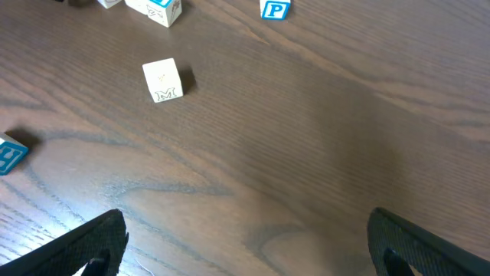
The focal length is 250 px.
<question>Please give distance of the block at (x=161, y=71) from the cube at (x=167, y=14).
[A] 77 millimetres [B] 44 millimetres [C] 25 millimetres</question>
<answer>[A]</answer>
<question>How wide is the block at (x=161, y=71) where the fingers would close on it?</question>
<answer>30 millimetres</answer>
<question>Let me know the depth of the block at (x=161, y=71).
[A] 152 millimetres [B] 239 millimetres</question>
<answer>[B]</answer>
